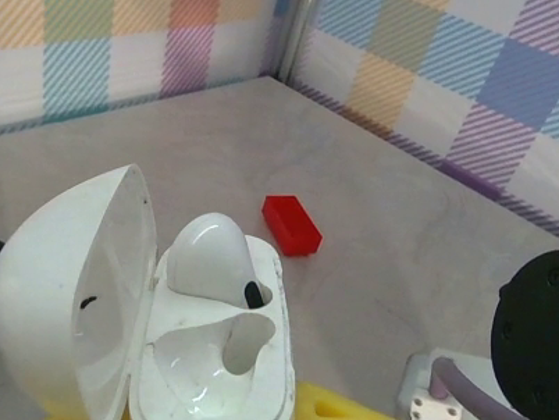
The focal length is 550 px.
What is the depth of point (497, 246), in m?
0.579
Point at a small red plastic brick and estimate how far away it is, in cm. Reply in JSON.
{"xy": [298, 238], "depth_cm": 47.9}
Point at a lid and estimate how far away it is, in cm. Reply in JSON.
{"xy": [73, 273], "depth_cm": 6.0}
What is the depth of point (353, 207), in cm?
58.3
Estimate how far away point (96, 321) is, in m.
0.066
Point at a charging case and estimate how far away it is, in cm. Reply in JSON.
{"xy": [93, 335], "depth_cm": 6.5}
